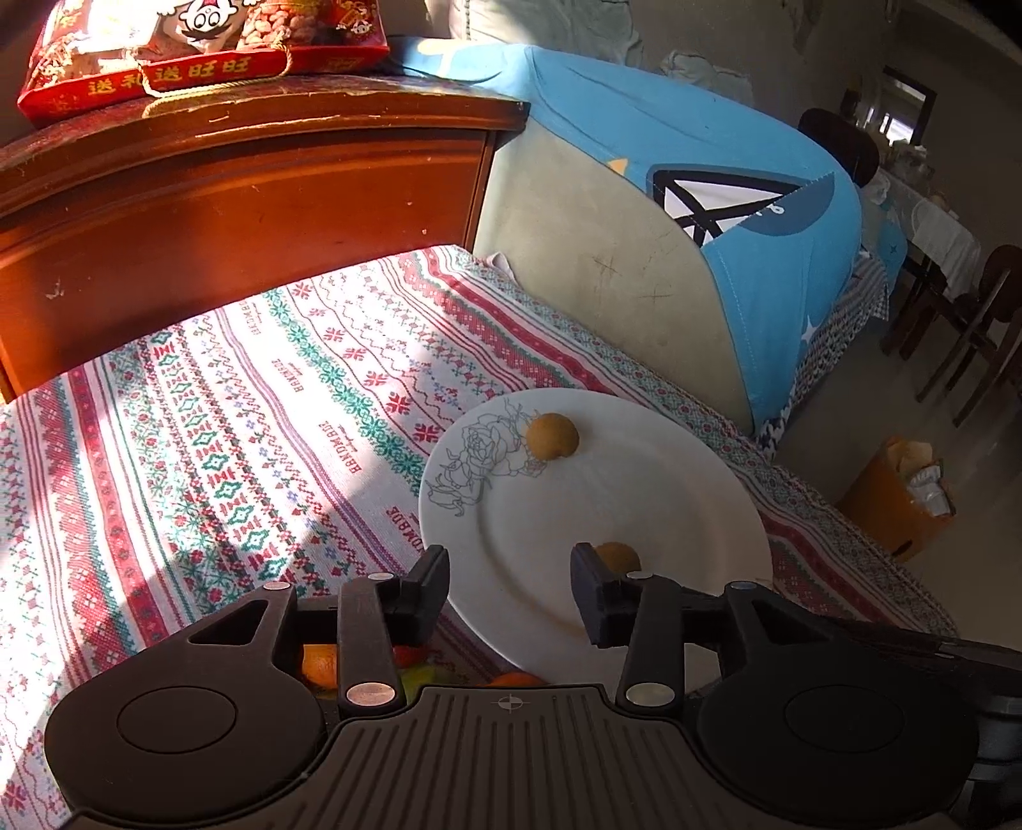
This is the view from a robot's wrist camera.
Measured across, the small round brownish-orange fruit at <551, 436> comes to 0.03 m.
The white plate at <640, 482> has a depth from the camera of 0.28 m.
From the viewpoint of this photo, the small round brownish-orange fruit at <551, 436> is 0.27 m away.
